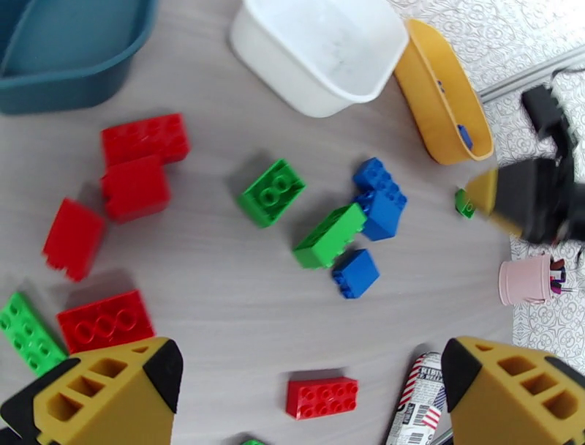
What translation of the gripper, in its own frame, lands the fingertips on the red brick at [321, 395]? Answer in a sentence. The hand-frame displacement from the fingertips to the red brick at [321, 395] is 0.6 inches right, 5.8 inches down and 2.8 inches forward.
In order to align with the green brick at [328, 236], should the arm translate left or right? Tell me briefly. Confirmed: right.
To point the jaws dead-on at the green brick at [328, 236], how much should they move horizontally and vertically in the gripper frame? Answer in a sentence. The alignment correction needed for the green brick at [328, 236] in the end effector's frame is 0.8 inches right and 1.7 inches down.
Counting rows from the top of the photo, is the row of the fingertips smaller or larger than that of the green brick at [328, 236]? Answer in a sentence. The row number is larger for the fingertips.
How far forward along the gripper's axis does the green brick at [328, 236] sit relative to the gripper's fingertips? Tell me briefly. Approximately 6.0 inches.
